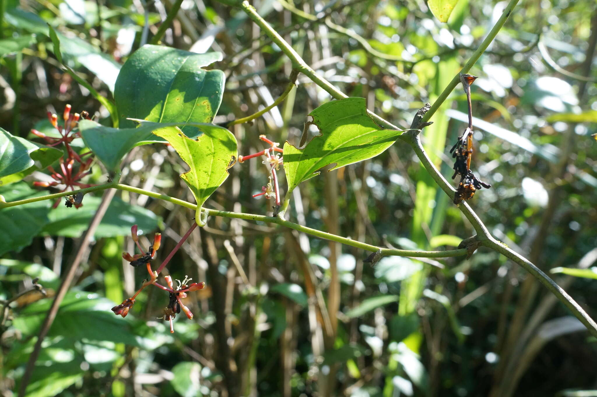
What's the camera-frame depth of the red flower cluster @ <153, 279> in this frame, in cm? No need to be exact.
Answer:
About 25 centimetres from the camera.
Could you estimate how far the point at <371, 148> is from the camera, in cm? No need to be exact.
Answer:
I'd say 25 centimetres.
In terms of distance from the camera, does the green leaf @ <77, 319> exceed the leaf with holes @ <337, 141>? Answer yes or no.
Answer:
yes
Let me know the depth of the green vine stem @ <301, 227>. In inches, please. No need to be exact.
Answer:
About 9 inches.
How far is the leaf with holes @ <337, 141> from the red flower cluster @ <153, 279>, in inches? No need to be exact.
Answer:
Close to 3 inches.
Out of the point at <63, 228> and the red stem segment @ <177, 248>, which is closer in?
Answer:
The red stem segment @ <177, 248>, I think.
